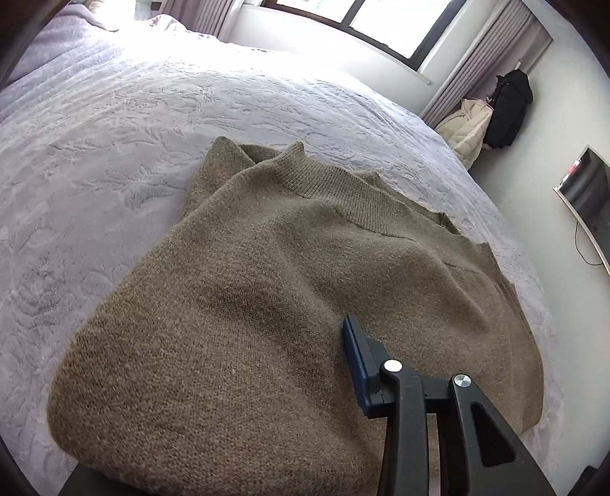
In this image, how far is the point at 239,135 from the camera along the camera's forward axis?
235 millimetres

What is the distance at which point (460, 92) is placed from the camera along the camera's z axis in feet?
3.849

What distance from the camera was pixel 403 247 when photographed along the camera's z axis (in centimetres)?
16.9

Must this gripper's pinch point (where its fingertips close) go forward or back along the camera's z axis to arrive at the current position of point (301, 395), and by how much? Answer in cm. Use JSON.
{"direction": "back", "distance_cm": 3.4}

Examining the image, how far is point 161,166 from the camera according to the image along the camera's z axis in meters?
0.163

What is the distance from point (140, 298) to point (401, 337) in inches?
5.43

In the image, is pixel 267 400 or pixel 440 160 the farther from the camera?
pixel 440 160

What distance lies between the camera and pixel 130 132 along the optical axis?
17.3 centimetres

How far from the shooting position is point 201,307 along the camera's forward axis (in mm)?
95

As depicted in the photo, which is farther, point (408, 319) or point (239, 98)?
point (239, 98)

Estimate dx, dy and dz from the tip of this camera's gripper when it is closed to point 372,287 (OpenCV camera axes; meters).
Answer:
(0.040, -0.018, 0.006)

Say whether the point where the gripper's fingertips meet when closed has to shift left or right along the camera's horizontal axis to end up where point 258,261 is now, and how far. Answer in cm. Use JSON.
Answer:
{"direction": "left", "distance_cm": 2.4}

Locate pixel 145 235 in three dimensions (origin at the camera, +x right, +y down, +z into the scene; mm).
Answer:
(-103, -16, 125)

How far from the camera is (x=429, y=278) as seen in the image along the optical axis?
16.1 centimetres

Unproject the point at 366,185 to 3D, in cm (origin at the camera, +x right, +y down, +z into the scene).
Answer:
(6.3, -7.9, 23.5)

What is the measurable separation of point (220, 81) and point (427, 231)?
43.7 cm

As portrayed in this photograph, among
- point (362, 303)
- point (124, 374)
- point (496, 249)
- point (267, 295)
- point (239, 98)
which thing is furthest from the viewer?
point (496, 249)

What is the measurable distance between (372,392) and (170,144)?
252mm

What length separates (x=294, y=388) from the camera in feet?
0.317

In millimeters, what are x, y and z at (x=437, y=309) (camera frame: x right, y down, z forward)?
(96, 36, 152)

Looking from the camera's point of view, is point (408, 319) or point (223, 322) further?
point (408, 319)

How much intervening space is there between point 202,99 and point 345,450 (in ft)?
1.344

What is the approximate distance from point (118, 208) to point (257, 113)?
0.246 metres

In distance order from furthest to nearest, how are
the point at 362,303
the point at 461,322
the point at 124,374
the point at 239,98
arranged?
the point at 239,98 → the point at 461,322 → the point at 362,303 → the point at 124,374

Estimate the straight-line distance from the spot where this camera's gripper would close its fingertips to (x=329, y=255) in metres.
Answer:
0.042

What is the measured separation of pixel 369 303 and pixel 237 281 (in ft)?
0.243

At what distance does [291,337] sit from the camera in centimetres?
10.4
